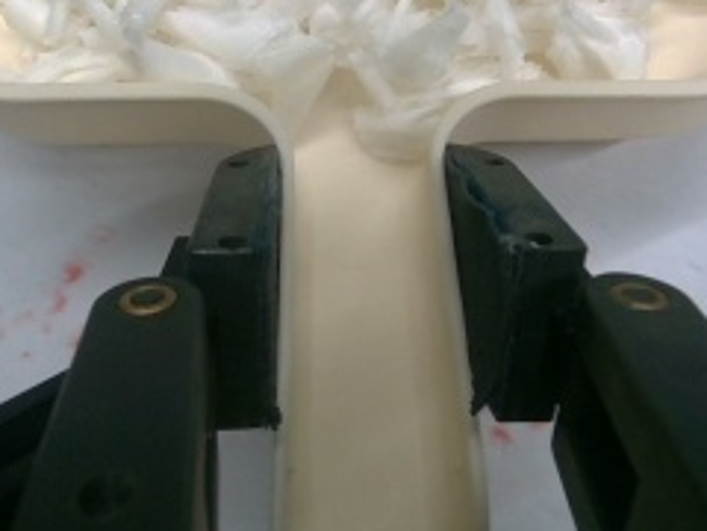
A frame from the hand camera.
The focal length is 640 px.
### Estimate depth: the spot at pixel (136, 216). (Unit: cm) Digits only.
13.7

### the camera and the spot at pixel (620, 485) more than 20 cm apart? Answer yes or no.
No.

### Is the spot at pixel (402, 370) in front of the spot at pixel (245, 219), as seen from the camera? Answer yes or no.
No.

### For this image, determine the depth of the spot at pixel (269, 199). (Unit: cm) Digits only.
7.9

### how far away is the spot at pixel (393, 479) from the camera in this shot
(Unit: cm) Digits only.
9.2

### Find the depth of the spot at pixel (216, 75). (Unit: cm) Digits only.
10.8

